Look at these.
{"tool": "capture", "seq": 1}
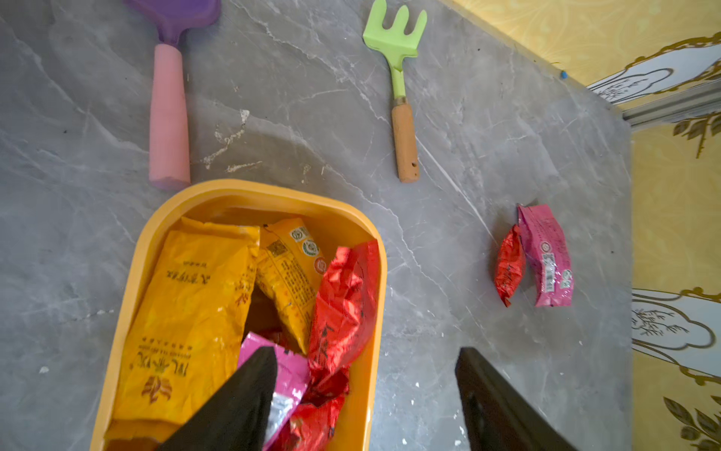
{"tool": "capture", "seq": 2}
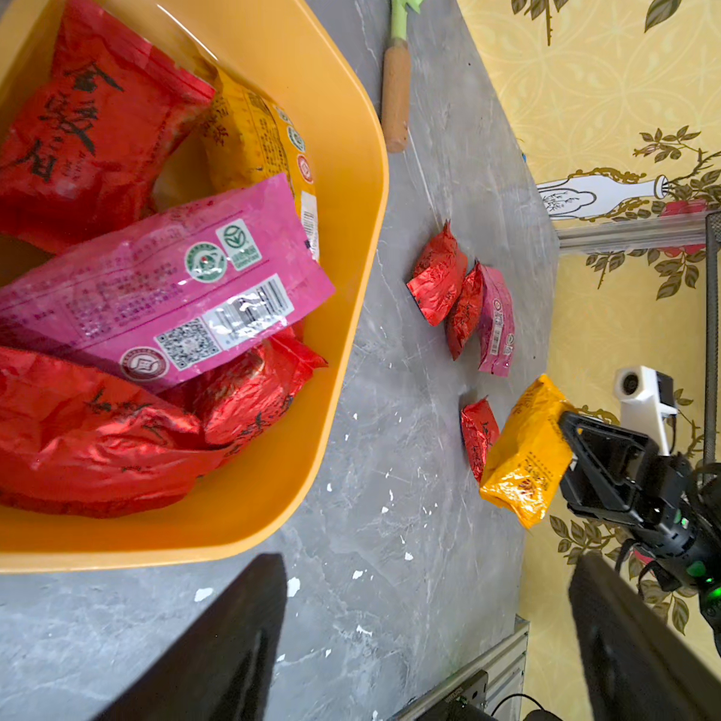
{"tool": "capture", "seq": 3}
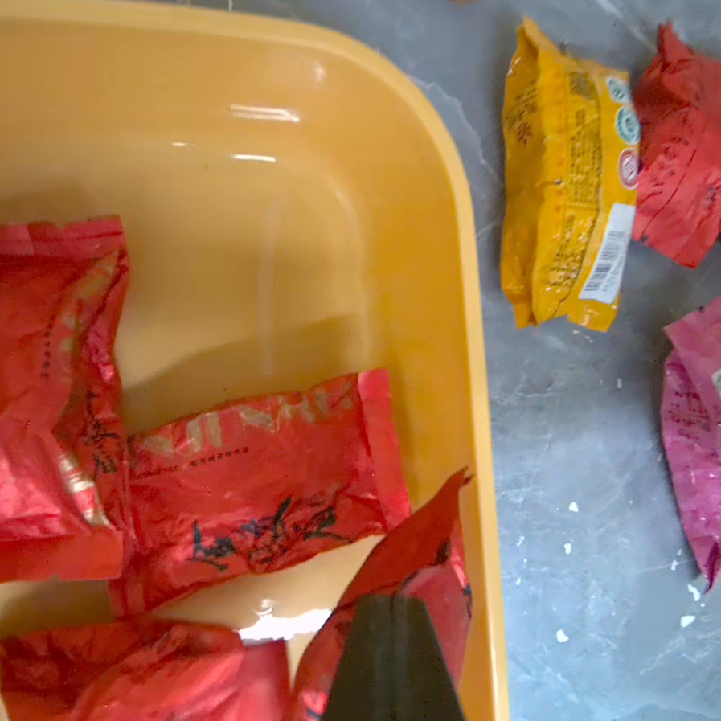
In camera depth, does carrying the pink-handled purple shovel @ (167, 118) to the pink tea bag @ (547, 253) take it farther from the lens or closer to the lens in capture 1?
farther
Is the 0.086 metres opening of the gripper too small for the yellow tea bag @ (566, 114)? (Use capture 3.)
no
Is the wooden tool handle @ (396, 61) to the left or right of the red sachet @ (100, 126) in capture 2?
right
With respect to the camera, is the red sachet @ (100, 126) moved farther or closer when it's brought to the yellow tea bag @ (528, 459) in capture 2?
farther
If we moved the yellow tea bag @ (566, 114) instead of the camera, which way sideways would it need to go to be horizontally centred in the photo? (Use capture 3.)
left
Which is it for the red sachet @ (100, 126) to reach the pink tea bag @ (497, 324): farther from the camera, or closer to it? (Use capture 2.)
farther
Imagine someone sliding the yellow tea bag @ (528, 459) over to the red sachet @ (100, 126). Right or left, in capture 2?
left
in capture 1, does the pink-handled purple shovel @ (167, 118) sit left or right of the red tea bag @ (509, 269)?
left
